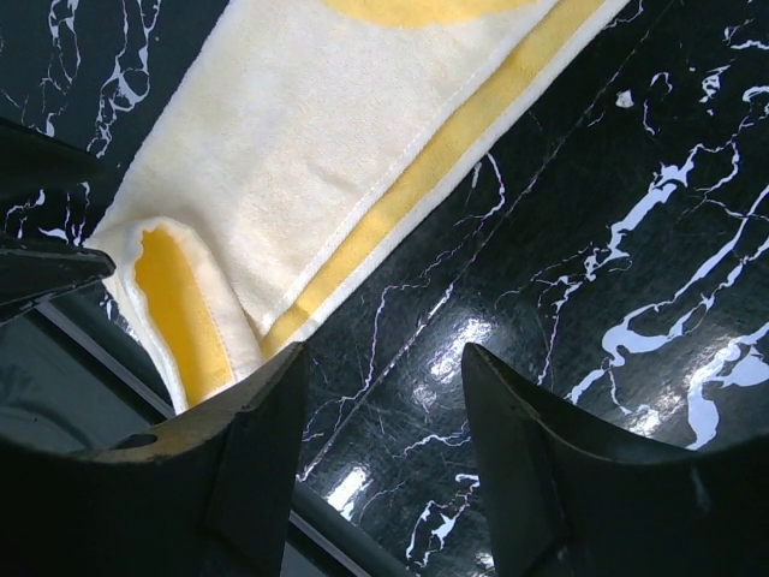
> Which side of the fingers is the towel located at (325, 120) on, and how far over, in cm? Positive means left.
2.8
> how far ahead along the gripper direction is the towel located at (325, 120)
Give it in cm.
12.0
